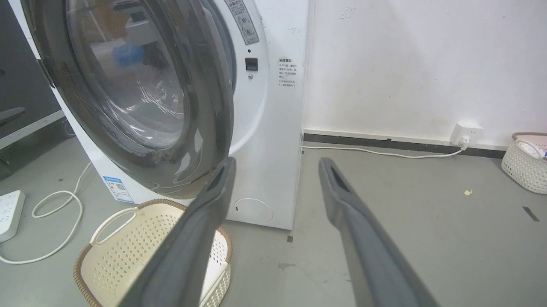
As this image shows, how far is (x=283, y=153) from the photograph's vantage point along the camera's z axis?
45.2 centimetres

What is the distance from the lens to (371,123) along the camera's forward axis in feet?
3.036

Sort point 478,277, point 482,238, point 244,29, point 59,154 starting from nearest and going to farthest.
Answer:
point 244,29 < point 478,277 < point 482,238 < point 59,154

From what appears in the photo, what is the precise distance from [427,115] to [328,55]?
0.492m

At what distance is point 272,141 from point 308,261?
1.170ft

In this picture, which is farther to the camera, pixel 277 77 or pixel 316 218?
pixel 316 218

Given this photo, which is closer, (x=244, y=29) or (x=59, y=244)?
(x=244, y=29)

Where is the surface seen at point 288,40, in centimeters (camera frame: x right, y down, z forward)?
(2.5, -17.6, 32.7)

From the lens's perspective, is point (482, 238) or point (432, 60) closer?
point (482, 238)

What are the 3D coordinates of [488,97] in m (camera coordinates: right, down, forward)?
(0.852, -0.217, 0.782)

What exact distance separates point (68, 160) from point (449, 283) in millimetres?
1509

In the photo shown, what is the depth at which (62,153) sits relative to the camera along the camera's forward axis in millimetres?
1006

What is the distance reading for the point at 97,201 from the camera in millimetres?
739

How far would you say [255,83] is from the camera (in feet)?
1.296

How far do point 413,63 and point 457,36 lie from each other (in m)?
0.154

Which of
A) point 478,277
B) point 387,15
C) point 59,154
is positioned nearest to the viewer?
point 478,277

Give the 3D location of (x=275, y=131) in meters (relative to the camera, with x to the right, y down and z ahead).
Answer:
(0.006, -0.042, 0.425)

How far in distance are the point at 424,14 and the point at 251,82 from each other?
2.334 feet

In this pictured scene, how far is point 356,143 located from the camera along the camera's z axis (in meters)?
0.987

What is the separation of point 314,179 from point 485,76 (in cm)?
75.3

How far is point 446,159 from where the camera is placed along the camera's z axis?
90.7 centimetres

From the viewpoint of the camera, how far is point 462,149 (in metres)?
0.876

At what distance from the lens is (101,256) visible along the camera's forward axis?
0.456 metres
